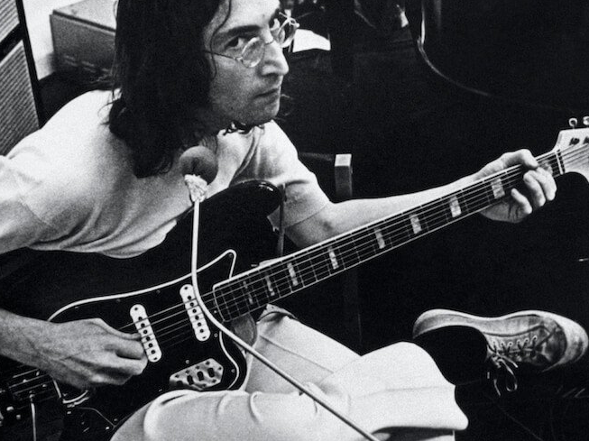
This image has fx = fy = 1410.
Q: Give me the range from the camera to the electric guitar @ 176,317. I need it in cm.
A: 205cm
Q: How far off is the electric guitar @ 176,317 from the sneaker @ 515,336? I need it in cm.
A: 56cm
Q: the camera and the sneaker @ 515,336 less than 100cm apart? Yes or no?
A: no
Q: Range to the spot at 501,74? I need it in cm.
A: 247cm
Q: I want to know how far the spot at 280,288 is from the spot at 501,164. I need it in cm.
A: 39cm
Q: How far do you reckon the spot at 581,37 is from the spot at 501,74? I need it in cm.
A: 15cm
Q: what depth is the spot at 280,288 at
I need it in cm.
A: 212cm
